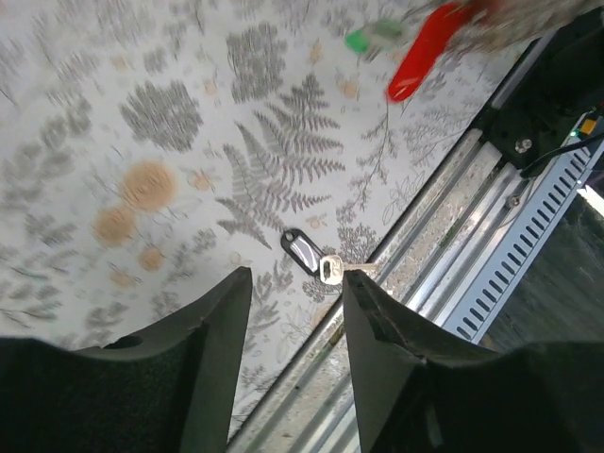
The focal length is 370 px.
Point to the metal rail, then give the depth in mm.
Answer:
[443, 236], 341 mm

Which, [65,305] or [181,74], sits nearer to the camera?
[65,305]

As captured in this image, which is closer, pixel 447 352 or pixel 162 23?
pixel 447 352

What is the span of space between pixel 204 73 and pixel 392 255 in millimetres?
225

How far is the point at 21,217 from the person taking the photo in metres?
0.272

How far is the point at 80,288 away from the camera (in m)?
0.278

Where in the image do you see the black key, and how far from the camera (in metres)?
[303, 253], 0.313 metres

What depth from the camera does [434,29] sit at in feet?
0.481

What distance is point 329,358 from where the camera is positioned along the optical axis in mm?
314

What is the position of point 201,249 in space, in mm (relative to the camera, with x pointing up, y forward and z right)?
(-15, 297, -83)

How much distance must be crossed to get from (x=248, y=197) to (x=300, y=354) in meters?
0.139

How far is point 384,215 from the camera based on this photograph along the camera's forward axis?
0.330 m

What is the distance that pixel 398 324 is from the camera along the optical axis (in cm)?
8.8

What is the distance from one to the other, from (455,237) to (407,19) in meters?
0.211

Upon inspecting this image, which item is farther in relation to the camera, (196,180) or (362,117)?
(362,117)

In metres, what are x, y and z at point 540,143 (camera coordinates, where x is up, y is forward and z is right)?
(0.086, 0.355, 0.231)

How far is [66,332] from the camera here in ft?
0.901

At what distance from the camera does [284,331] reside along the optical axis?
1.009ft

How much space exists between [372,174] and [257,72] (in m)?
0.133
